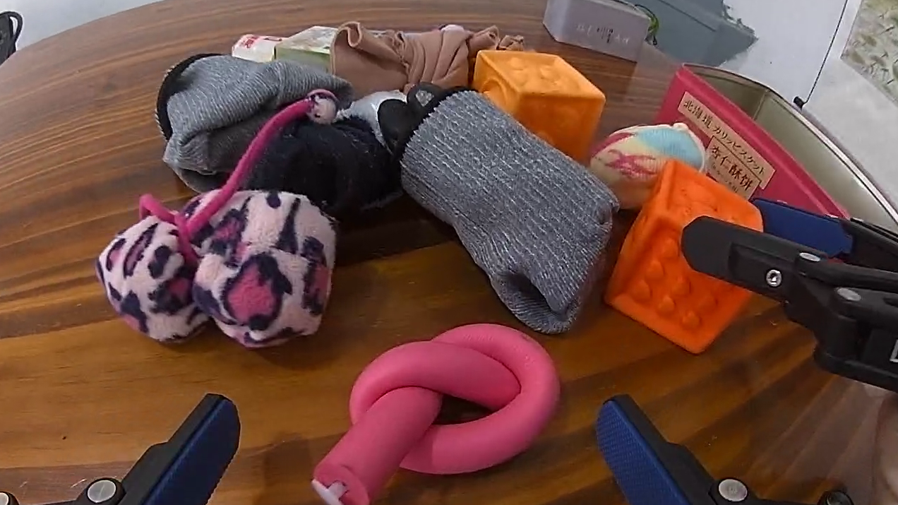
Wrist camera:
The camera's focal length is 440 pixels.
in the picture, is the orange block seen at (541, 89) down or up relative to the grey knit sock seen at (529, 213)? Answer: Up.
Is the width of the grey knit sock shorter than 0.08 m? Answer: Yes.
